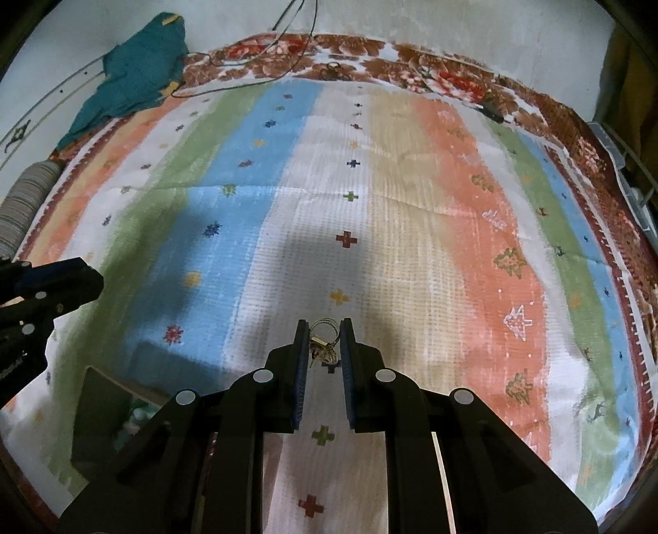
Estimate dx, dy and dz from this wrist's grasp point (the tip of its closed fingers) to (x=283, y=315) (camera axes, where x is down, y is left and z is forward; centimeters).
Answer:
(0.2, 3.8, 7.2)

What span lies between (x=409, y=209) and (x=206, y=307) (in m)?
0.226

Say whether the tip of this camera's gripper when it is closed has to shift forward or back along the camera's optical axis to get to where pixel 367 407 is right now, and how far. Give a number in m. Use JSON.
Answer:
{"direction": "back", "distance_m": 0.060}

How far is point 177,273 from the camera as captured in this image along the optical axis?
0.218 metres

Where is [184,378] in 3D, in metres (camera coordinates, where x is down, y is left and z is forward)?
(0.091, 0.119, 0.169)

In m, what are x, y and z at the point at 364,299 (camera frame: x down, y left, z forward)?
(0.026, -0.030, 0.209)

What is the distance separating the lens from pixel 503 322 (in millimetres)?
201

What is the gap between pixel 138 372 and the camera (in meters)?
0.164

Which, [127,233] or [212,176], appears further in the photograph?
[212,176]

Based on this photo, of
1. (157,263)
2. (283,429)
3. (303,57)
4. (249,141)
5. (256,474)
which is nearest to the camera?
(256,474)

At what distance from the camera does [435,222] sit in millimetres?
252

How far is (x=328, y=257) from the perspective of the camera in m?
0.227

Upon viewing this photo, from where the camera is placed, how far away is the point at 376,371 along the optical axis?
0.079 metres

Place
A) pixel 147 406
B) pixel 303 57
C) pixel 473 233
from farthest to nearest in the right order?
pixel 303 57 → pixel 473 233 → pixel 147 406

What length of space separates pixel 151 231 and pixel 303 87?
43.3 cm

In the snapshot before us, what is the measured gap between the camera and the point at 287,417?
2.55 inches

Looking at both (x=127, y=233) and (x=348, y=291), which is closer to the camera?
(x=348, y=291)

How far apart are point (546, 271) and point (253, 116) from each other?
0.511m

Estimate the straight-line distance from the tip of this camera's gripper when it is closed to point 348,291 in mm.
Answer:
86

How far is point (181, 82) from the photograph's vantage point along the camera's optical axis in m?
0.518

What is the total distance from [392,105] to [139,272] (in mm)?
506

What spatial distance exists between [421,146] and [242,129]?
0.286 metres

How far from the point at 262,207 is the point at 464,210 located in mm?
234

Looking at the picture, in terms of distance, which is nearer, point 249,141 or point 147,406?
point 147,406

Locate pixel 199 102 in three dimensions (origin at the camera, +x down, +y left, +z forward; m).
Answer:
(-0.374, 0.290, 0.423)

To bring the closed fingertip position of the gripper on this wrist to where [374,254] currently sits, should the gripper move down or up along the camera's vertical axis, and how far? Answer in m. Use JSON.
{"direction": "up", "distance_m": 0.050}

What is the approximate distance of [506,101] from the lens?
0.478 m
